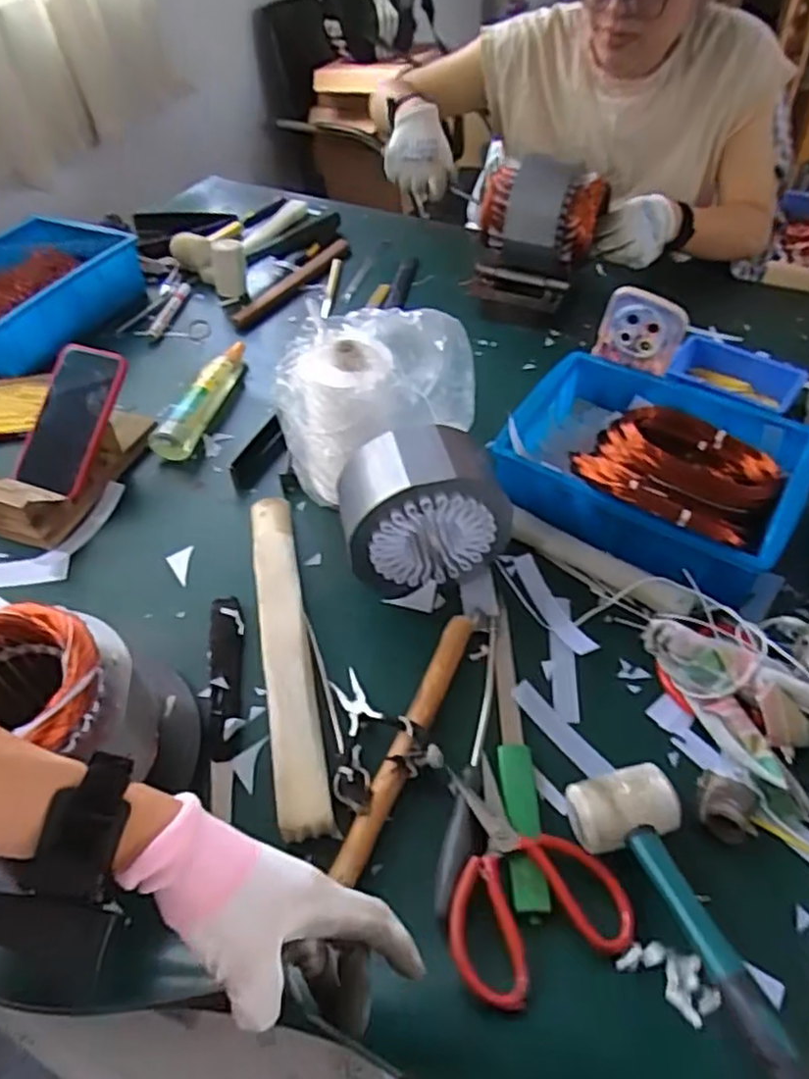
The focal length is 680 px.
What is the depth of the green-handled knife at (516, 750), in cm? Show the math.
Opposite edges: (499, 610), (535, 917)
Actual size across the view ≈ 24.9 cm
Apparent size = sqrt((535 - 499)^2 + (917 - 610)^2) = 309 px
Distance from the camera = focal length * actual size / apparent size = 680 * 24.9 / 309 = 54.8 cm
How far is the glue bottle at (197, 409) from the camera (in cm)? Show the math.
Opposite edges: (243, 344), (160, 459)
Actual size across the view ≈ 17.6 cm
Apparent size = sqrt((243 - 160)^2 + (459 - 344)^2) = 142 px
Distance from the camera = focal length * actual size / apparent size = 680 * 17.6 / 142 = 84.3 cm
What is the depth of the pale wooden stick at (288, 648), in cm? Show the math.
Opposite edges: (262, 499), (307, 839)
Actual size across the view ≈ 30.1 cm
Apparent size = sqrt((307 - 262)^2 + (839 - 499)^2) = 343 px
Distance from the camera = focal length * actual size / apparent size = 680 * 30.1 / 343 = 59.7 cm
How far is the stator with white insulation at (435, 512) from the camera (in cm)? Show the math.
Opposite edges: (403, 426), (402, 598)
Actual size across the view ≈ 15.9 cm
Apparent size = sqrt((403 - 402)^2 + (598 - 426)^2) = 172 px
Distance from the camera = focal length * actual size / apparent size = 680 * 15.9 / 172 = 62.9 cm
